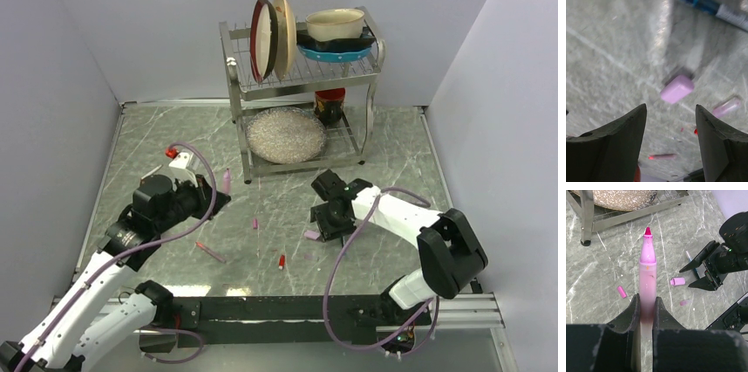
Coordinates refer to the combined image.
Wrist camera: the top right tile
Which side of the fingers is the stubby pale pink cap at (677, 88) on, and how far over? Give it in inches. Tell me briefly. Probably 0.3 inches right.
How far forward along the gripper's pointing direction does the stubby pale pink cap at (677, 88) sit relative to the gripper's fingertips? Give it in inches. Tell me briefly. It's 0.8 inches.
